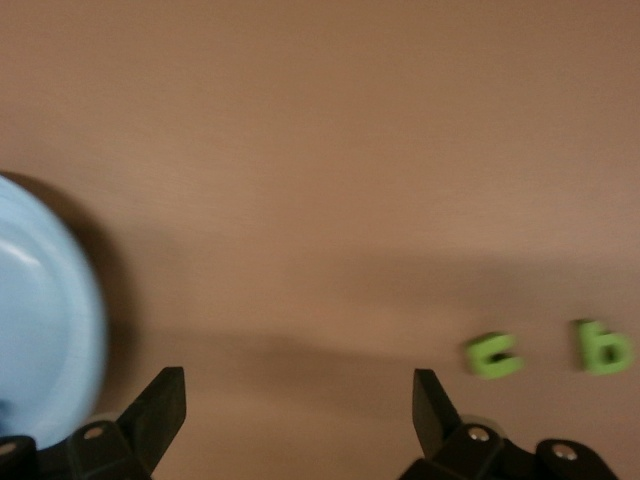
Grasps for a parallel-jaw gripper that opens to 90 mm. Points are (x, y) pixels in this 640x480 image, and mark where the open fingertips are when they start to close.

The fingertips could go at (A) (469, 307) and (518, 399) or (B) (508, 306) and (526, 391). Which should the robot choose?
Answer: A

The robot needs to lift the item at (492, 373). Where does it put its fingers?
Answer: [[469, 402], [511, 304]]

